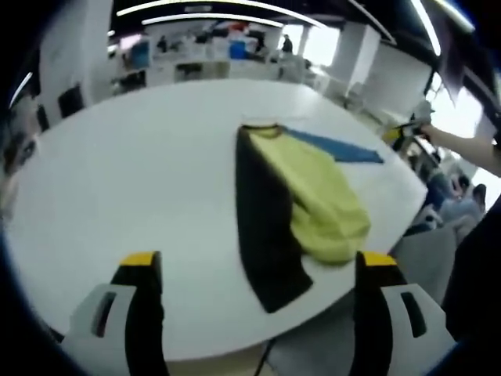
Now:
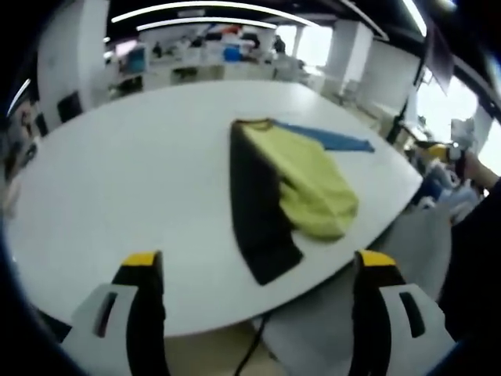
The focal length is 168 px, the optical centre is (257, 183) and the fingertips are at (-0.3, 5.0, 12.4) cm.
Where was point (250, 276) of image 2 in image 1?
[257, 303]
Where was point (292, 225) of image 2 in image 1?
[302, 249]
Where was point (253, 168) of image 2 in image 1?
[260, 180]
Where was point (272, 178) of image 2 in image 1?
[281, 195]
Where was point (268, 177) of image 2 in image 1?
[276, 191]
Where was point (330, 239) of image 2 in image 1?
[340, 263]
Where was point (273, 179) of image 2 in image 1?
[283, 196]
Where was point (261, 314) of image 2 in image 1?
[266, 341]
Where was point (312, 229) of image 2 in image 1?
[322, 252]
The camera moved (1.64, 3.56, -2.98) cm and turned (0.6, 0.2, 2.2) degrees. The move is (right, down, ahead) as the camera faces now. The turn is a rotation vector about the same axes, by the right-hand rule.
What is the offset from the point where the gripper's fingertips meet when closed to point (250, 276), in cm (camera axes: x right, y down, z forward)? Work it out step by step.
Match in image 1: (257, 303)
Lens distortion: too large to triangulate
Depth by eye: about 22.2 cm
Right of the camera: about -0.9 cm
Down from the camera: about 13.8 cm
From the fingertips = (right, down, depth) - fingertips = (-0.9, 13.8, 22.2) - (-0.3, 5.0, 12.4) = (-0.6, 8.8, 9.8) cm
Is that point where the fingertips would close? no
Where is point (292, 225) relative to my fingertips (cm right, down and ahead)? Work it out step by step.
Match in image 1: (302, 249)
Lens distortion: too large to triangulate
Depth by eye: about 28.5 cm
Right of the camera: about 6.2 cm
Down from the camera: about 7.3 cm
From the fingertips = (right, down, depth) - fingertips = (6.2, 7.3, 28.5) - (-0.3, 5.0, 12.4) = (6.5, 2.3, 16.1) cm
Is that point where the fingertips would close? no
